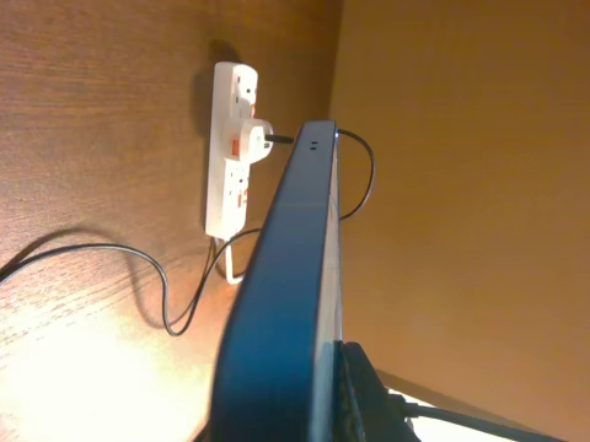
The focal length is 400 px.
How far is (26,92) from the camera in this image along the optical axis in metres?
0.275

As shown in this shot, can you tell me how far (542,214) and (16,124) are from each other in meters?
0.752

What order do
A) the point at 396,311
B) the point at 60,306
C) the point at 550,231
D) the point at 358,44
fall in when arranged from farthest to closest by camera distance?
the point at 396,311 > the point at 358,44 > the point at 550,231 > the point at 60,306

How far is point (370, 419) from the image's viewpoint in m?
0.066

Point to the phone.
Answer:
(285, 283)

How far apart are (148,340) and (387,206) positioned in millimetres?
524

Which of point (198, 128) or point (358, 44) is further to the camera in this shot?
point (358, 44)

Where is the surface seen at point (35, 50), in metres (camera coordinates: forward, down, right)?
(0.274, -0.112, -0.170)

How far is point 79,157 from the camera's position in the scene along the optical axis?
32.1 cm

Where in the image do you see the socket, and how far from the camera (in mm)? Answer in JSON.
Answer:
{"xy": [232, 160], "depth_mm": 453}

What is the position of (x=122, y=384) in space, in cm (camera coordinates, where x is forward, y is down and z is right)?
(42.9, 17.2, -18.0)

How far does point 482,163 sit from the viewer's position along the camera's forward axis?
2.323ft

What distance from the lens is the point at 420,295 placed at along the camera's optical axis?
2.682 feet

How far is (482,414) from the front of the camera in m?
0.833

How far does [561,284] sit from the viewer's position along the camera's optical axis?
698 mm

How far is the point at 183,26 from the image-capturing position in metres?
0.390

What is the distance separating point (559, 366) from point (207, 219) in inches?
28.64

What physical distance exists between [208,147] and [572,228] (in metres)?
0.633

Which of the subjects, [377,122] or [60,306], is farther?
[377,122]
